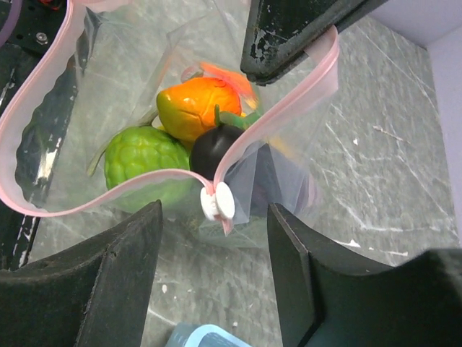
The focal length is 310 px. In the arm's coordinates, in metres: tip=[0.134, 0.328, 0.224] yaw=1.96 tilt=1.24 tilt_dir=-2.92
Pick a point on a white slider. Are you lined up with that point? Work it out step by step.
White slider: pixel (218, 202)
Spot straight below the gripper: (215, 211)
Offset right in the image ≈ -0.009 m
Offset up in the image ≈ -0.002 m
Image right, in the arm's axes = (cos(yaw), sin(yaw)) = (cos(1.96), sin(1.96)) = (-0.379, 0.925)
Image up, in the arm's axes = (-sin(yaw), cos(yaw)) = (-0.925, -0.379)
Move = offset right · image right + offset up · image up = -0.009 · (-0.379, 0.925) + (-0.002) · (-0.925, -0.379) = (0.005, -0.008) m
Target = tip + move = (0.134, 0.328) + (0.005, -0.008) = (0.139, 0.320) m
Length of the move = √(0.005² + (-0.008)²) = 0.009 m
Lined up (within 0.02 m)? 0.009 < 0.02, so yes
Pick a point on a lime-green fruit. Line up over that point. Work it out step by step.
Lime-green fruit: pixel (144, 151)
Spot straight below the gripper: (215, 211)
Offset right in the image ≈ -0.021 m
Offset up in the image ≈ 0.059 m
Image right, in the arm's axes = (cos(yaw), sin(yaw)) = (cos(1.96), sin(1.96)) = (-0.379, 0.925)
Image up, in the arm's axes = (-sin(yaw), cos(yaw)) = (-0.925, -0.379)
Move = offset right · image right + offset up · image up = -0.021 · (-0.379, 0.925) + 0.059 · (-0.925, -0.379) = (-0.047, -0.042) m
Target = tip + move = (0.134, 0.328) + (-0.047, -0.042) = (0.087, 0.286) m
Length of the move = √((-0.047)² + (-0.042)²) = 0.063 m
Already lined up (within 0.02 m)? 0.063 ≥ 0.02, so no
